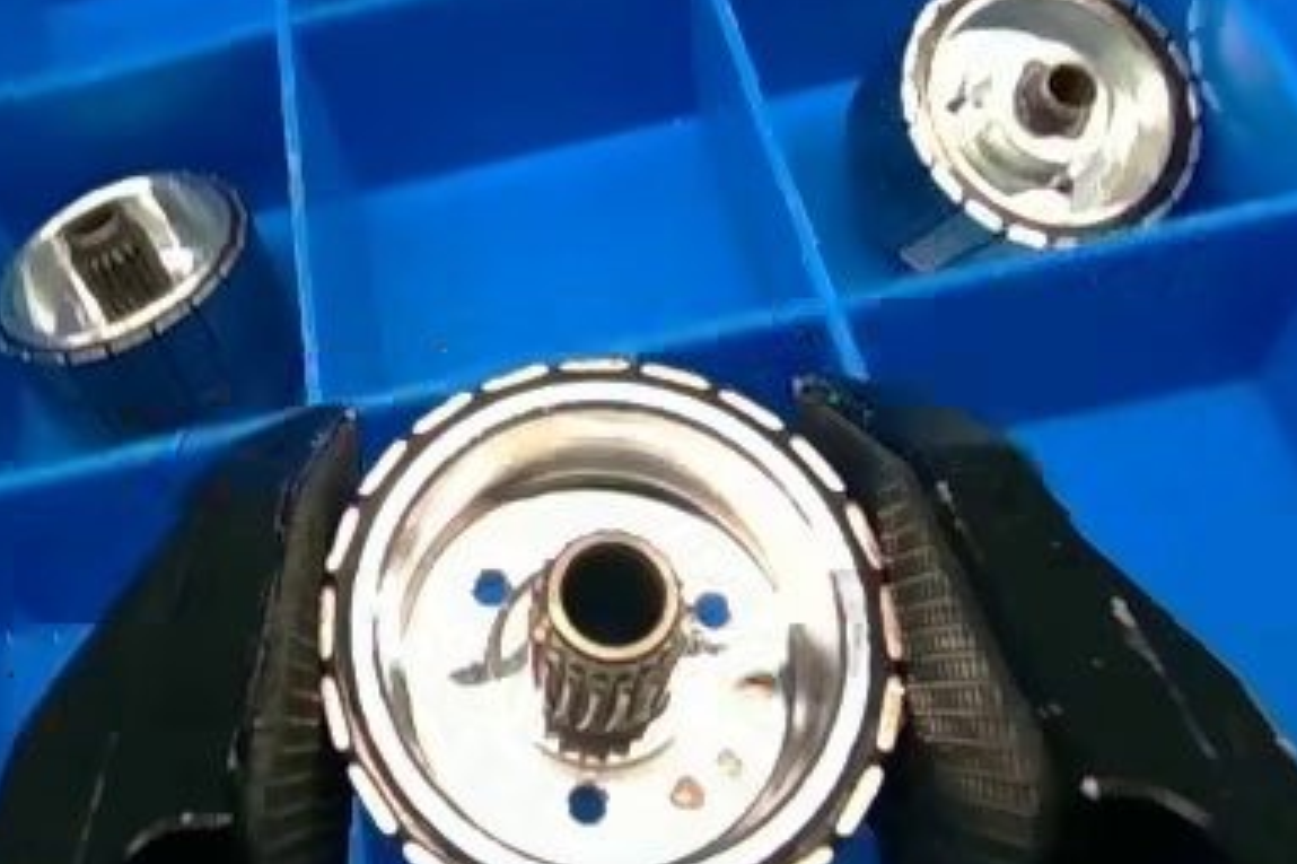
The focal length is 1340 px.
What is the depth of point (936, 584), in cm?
7.7
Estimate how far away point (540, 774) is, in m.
0.086
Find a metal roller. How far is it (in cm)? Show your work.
Position in the image: (607, 631)
Endpoints: (326, 653), (899, 653)
Size in pixels = 899 - 326 = 573 px
Physical size ~ 3.6 cm
Depth = focal length * physical size / size in pixels = 1340 * 3.6 / 573 = 8.4 cm
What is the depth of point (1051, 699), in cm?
6.7
